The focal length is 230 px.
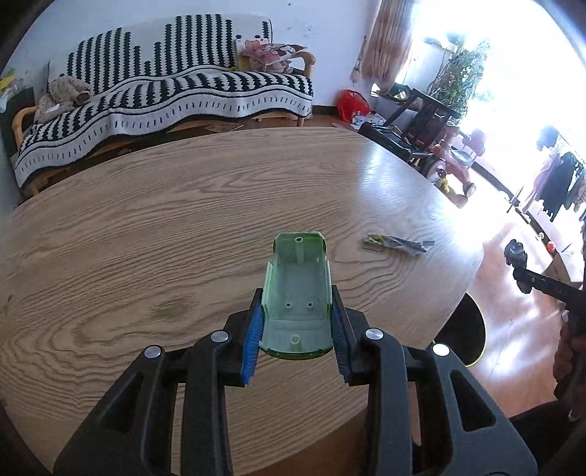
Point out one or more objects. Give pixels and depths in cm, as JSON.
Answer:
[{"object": "small twisted wrapper", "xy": [397, 244], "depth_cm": 29.1}, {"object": "black-and-white blanket", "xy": [165, 92], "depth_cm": 71.1}, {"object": "bin", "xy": [465, 330], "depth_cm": 49.1}, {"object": "green plastic toy-car shell", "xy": [297, 286], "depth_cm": 11.7}, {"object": "wooden table", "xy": [147, 227], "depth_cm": 24.9}]

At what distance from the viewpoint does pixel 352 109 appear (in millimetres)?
2033

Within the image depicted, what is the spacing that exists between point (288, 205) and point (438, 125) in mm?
1525

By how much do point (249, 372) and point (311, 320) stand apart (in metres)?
0.043

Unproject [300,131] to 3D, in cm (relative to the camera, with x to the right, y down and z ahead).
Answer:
(1.6, -26.6, 52.5)

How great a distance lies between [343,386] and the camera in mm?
167

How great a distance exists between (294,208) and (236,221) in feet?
0.278

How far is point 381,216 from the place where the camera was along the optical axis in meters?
0.341

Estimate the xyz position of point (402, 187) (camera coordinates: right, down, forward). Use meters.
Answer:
(0.227, -0.106, 0.427)

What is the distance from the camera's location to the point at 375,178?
423 mm

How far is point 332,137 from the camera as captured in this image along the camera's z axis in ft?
1.754

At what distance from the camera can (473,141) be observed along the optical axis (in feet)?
4.300

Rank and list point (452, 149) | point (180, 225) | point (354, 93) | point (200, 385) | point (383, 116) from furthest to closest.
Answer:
point (383, 116)
point (354, 93)
point (452, 149)
point (180, 225)
point (200, 385)

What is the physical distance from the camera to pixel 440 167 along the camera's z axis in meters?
1.400

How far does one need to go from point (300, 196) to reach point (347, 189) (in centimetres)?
9.1

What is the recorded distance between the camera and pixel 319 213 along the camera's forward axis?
1.047 ft

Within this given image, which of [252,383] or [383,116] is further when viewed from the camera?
[383,116]

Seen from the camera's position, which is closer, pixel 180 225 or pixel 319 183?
pixel 180 225
